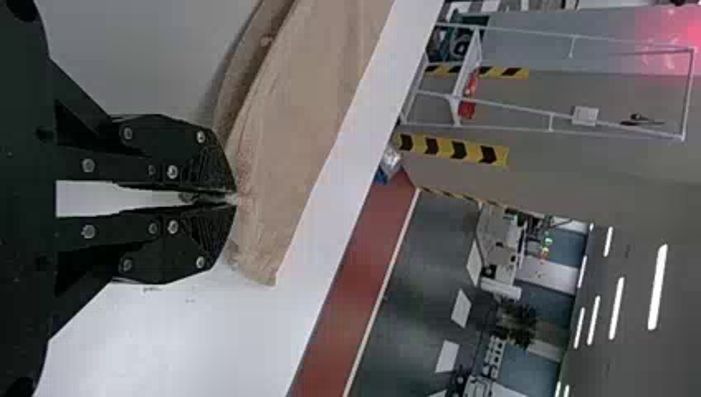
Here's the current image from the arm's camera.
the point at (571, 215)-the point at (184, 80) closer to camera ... The point at (184, 80)
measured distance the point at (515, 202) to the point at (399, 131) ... 1.04 m
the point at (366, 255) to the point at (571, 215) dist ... 1.53 m
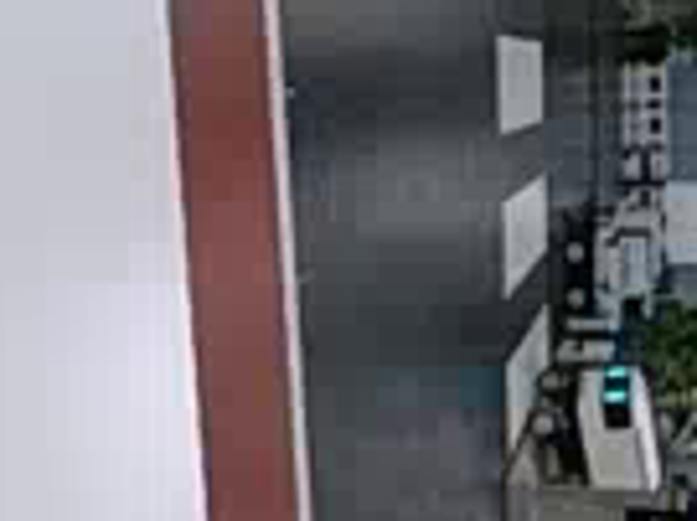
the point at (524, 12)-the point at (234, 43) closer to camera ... The point at (234, 43)
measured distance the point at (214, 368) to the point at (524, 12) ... 5.39 m
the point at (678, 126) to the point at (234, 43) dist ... 12.32 m
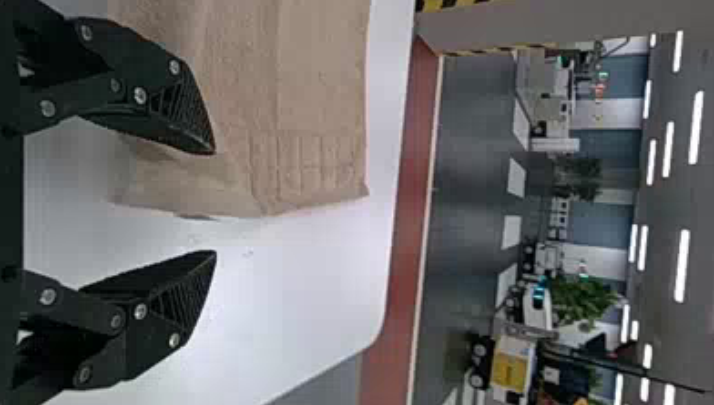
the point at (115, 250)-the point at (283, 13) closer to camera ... The point at (115, 250)
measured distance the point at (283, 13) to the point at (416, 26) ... 2.39 m
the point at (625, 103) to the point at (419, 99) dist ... 12.85 m
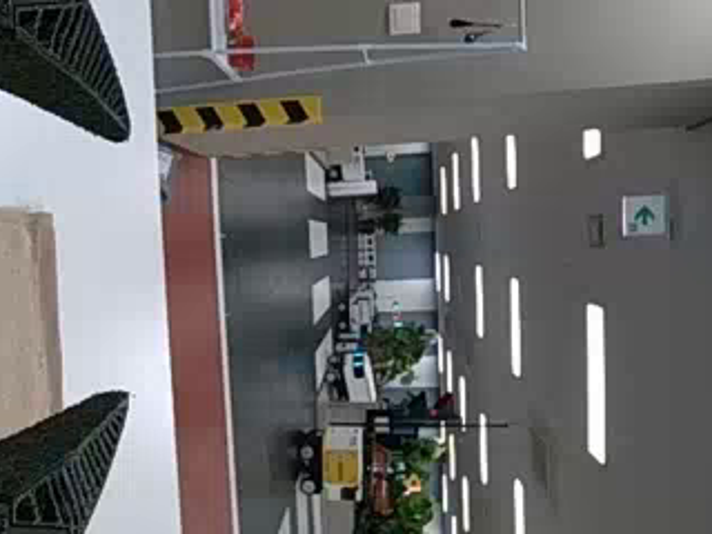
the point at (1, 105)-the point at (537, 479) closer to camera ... The point at (1, 105)
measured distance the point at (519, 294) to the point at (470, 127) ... 4.14 m
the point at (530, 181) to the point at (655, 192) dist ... 2.61 m
